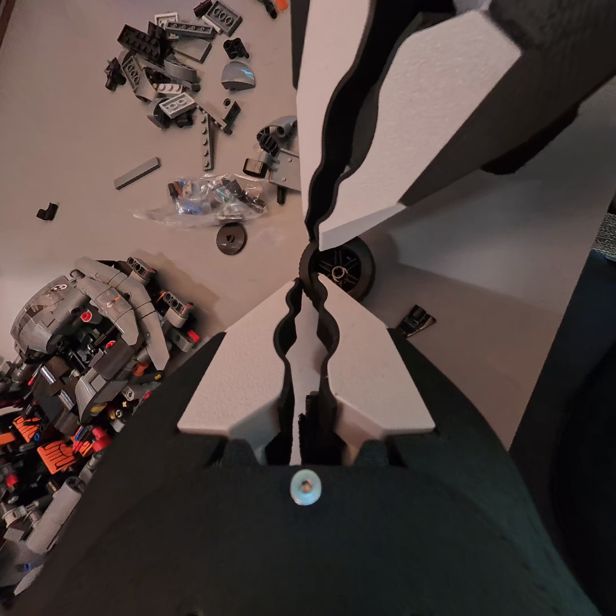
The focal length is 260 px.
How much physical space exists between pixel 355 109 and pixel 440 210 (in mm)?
90

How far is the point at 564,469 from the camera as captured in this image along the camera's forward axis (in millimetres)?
208

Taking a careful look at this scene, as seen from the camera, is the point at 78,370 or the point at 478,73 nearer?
the point at 478,73

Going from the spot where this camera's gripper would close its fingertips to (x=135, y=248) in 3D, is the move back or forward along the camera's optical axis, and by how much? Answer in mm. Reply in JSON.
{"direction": "forward", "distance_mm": 67}

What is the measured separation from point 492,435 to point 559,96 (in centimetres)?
7.2

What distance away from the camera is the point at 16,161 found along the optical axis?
272 mm

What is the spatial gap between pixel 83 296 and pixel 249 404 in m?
0.173

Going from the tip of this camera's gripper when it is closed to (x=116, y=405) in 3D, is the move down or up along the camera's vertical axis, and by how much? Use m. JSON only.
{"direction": "down", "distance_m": 0.083}

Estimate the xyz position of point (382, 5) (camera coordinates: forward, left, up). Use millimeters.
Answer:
(65, -19, 76)

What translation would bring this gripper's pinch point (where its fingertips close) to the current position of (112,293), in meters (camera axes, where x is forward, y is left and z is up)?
(0.020, 0.129, -0.006)

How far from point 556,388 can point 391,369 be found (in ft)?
0.810

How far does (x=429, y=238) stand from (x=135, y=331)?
189 mm

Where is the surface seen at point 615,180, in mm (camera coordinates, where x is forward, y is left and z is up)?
(133, -158, 65)

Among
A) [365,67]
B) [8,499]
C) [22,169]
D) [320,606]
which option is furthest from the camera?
[22,169]

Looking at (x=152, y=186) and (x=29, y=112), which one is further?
(x=29, y=112)

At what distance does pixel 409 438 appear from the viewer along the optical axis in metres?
0.062

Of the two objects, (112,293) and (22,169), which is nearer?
(112,293)

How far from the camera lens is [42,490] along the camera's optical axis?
18.5 centimetres

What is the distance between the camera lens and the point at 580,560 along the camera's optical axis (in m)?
0.192

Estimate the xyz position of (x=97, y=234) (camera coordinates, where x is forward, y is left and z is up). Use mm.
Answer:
(232, 189, 66)

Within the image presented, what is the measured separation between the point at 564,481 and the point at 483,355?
0.168m

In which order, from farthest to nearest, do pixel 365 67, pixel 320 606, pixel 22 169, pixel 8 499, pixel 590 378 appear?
pixel 22 169
pixel 590 378
pixel 8 499
pixel 365 67
pixel 320 606

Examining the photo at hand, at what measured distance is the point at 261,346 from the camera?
88 mm

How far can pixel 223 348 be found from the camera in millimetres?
87

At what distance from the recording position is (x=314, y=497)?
0.161ft

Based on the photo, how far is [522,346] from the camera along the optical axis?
139 mm

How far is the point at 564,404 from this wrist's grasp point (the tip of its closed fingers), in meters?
0.252
